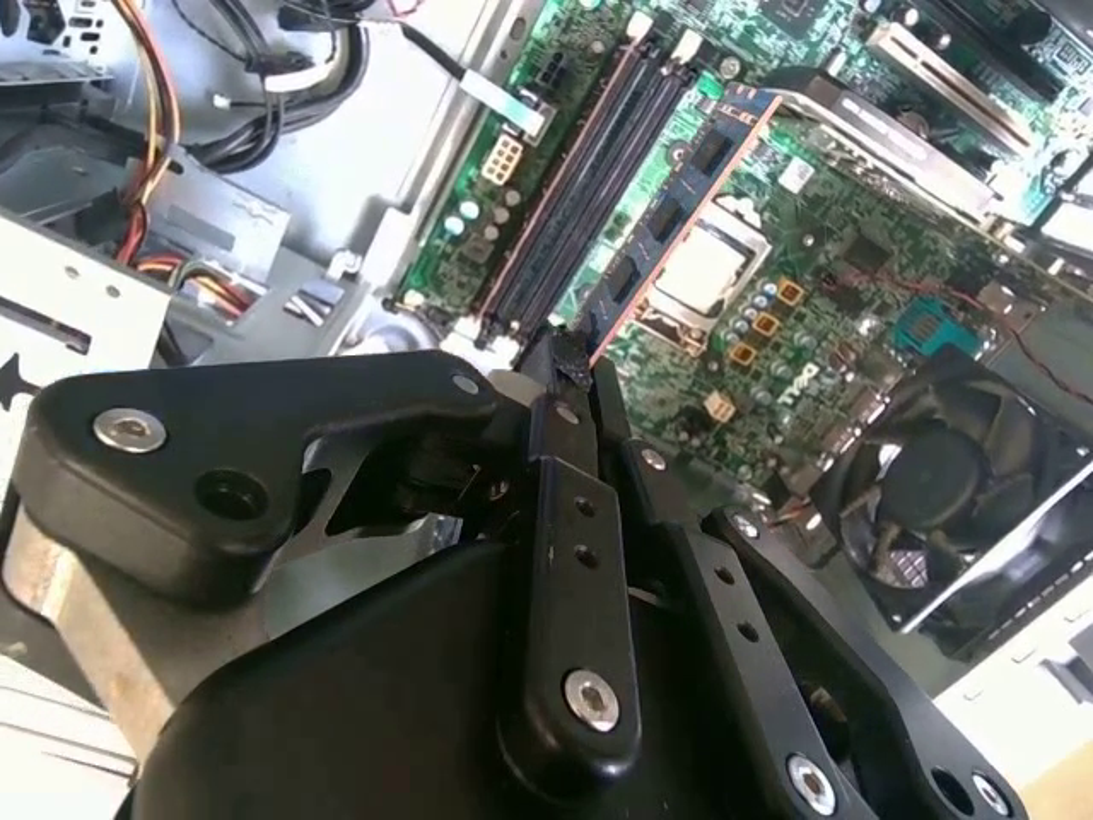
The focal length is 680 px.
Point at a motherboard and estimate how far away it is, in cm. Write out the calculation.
Pixel: (851, 248)
Edge pixels: (517, 64), (1012, 308)
Size in pixels = sqrt((1012 - 517)^2 + (308 - 64)^2) = 552 px
True size: about 24.4 cm
Distance from the camera = focal length * true size / size in pixels = 680 * 24.4 / 552 = 30.1 cm
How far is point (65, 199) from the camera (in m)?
0.246
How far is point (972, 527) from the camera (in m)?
0.240
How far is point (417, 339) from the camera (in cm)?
34.9
